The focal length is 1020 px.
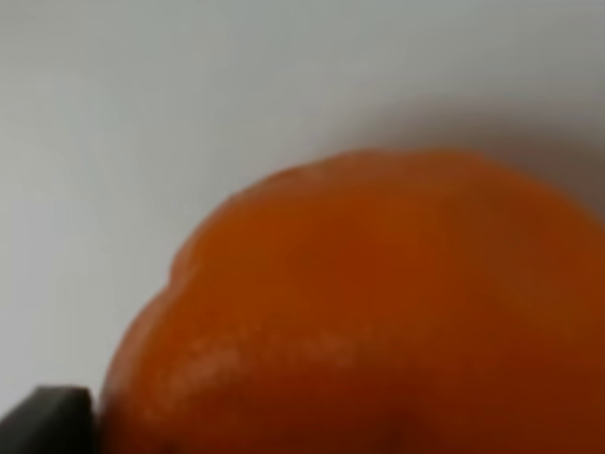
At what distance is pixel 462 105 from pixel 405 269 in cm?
5.4

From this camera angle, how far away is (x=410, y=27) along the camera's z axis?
0.145 m

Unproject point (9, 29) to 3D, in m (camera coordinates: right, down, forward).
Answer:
(-0.045, -0.031, 0.162)

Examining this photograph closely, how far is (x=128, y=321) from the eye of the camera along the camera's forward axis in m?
0.170

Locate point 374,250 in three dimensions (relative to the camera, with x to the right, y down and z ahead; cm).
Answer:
(0.7, 0.2, 10.0)

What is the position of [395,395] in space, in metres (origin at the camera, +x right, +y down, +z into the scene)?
(0.008, 0.015, 0.093)

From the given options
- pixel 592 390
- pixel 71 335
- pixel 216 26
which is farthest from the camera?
pixel 71 335

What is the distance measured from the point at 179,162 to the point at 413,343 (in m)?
0.075

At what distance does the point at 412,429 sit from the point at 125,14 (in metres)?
0.089

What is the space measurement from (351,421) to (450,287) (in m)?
0.015

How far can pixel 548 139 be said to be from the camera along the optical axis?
0.471 ft

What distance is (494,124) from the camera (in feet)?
0.476

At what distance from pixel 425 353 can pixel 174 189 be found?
7.7 centimetres

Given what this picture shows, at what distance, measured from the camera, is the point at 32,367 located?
17.8 cm

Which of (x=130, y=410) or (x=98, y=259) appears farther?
(x=98, y=259)

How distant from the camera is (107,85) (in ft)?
0.526

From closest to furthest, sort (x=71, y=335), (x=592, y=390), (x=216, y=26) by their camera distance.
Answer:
(x=592, y=390), (x=216, y=26), (x=71, y=335)

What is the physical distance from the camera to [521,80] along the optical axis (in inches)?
5.61

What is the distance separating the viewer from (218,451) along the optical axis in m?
0.097

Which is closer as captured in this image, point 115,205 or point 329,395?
point 329,395

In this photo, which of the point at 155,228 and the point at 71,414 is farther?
the point at 155,228

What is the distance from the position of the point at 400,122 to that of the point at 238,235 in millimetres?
50

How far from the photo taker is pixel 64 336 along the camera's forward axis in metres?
0.174
